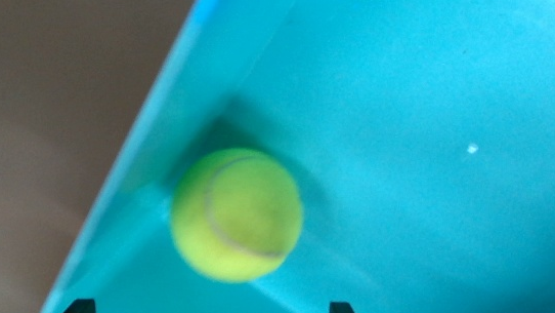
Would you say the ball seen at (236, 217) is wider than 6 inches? No
